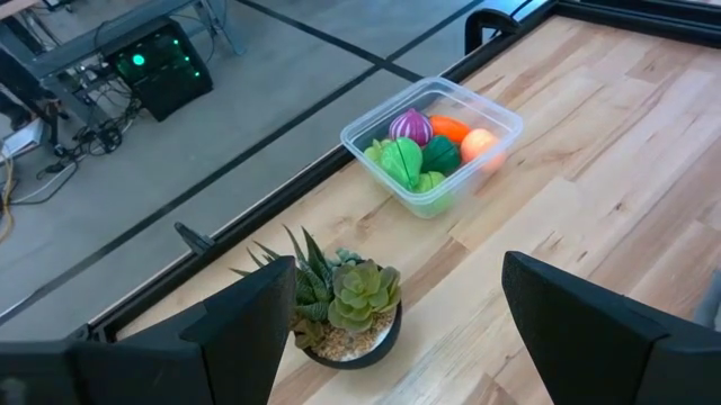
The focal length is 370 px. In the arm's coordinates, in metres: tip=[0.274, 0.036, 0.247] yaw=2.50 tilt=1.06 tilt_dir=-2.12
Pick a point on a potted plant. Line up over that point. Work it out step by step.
Potted plant: pixel (343, 304)
Spot straight below the gripper: below the picture
Gap right in the picture ≈ -0.062 m
Gap up in the picture ≈ 0.083 m
Picture right, in the arm's axes = (cos(yaw), sin(yaw)) = (cos(2.50), sin(2.50)) = (-0.801, 0.598)
Picture up, in the arm's axes = (-sin(yaw), cos(yaw)) = (-0.598, -0.801)
Move = gap right × picture right + gap up × picture up = -0.062 × (-0.801, 0.598) + 0.083 × (-0.598, -0.801) = (0.000, -0.104) m
New position = tip + move = (0.274, 0.036) + (0.000, -0.104) = (0.274, -0.068) m
Length of the move = √(0.000² + (-0.104)²) = 0.104 m
Already lined up (within 0.02 m)? 0.104 ≥ 0.02, so no
